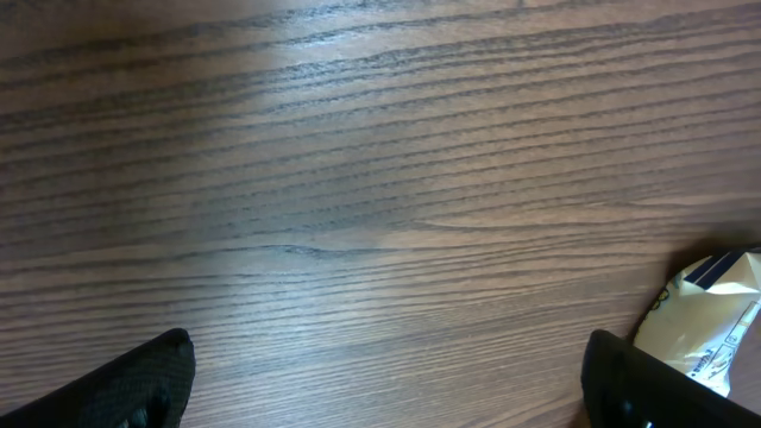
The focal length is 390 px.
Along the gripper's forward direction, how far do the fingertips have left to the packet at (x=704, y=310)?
139 mm

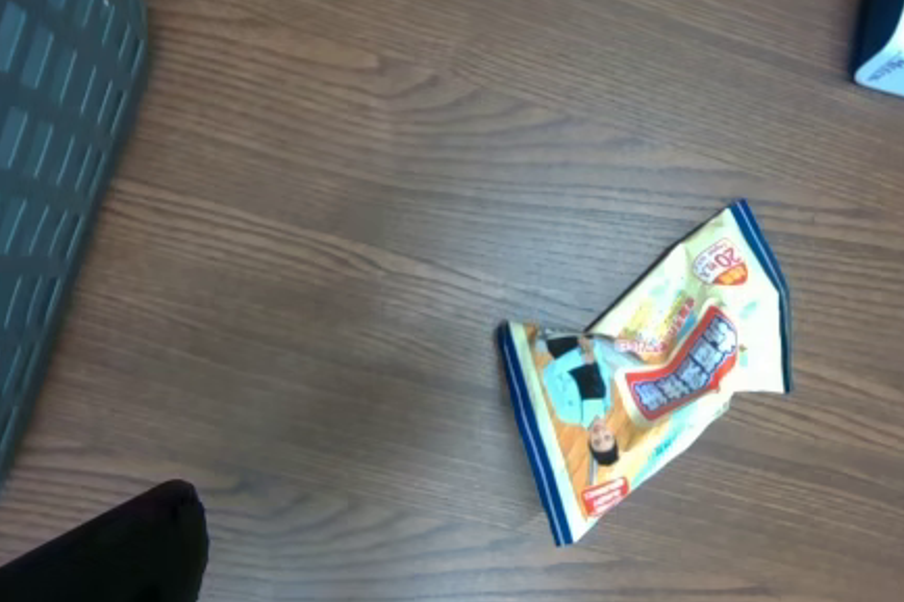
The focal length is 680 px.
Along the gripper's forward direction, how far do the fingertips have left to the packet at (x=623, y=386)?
280 mm

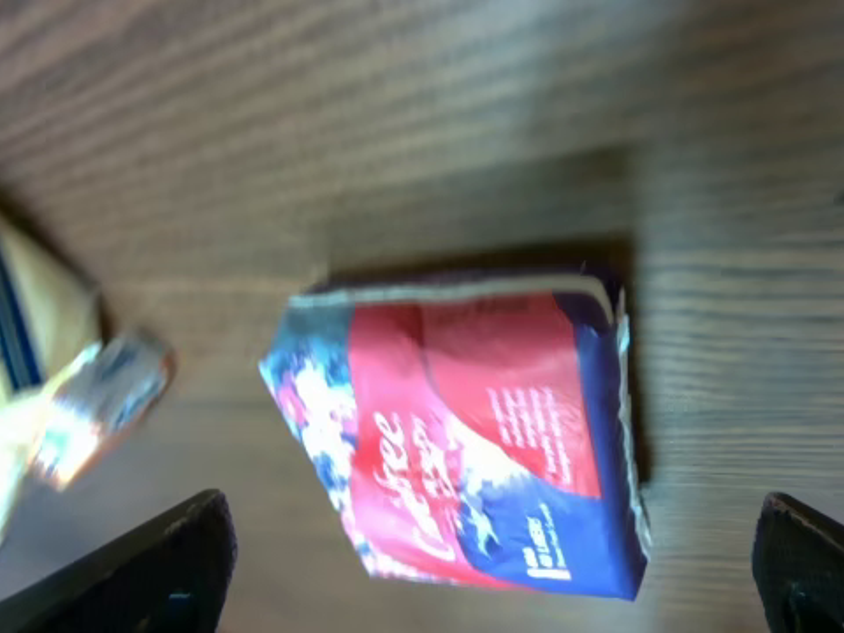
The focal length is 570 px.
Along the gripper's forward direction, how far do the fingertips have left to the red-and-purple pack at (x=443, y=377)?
75 mm

